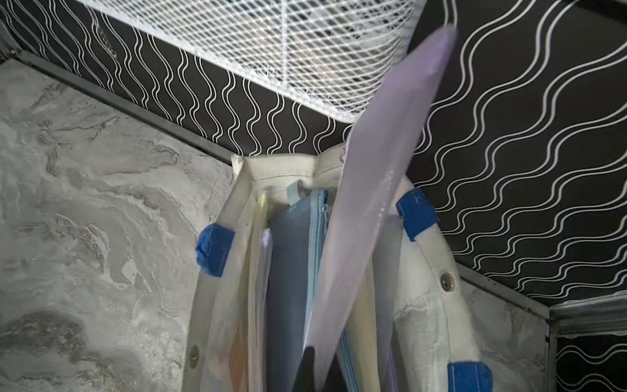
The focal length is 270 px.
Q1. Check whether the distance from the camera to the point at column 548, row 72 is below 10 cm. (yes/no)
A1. No.

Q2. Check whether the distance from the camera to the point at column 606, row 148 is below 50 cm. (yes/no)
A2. Yes.

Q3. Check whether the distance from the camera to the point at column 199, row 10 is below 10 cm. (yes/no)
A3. No.

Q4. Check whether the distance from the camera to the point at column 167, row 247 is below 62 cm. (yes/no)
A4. Yes.

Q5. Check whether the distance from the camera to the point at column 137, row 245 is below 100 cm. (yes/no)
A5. Yes.

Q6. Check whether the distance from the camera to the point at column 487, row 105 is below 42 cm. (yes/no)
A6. Yes.

